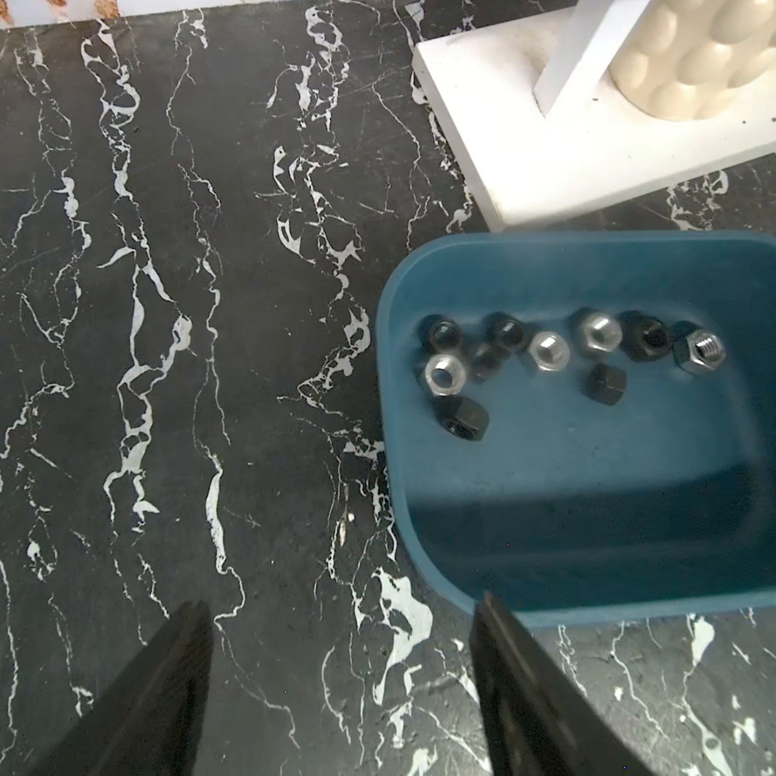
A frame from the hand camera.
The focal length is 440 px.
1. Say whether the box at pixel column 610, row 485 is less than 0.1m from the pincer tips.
Nope.
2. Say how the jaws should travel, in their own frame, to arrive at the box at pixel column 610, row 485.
Right by 0.153m, down by 0.078m, forward by 0.135m.
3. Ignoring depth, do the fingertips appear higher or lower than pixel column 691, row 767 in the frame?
Higher.
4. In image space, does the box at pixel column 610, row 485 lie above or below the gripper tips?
Above.
